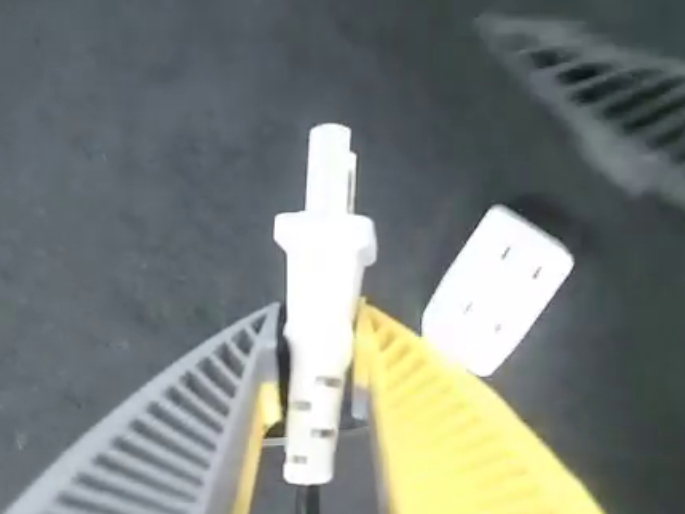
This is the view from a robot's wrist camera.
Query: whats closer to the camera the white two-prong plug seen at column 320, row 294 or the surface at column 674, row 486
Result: the white two-prong plug seen at column 320, row 294
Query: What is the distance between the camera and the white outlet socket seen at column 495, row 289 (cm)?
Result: roughly 24.1 cm
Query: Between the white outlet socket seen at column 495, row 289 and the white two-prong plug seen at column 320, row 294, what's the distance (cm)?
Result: roughly 12.9 cm
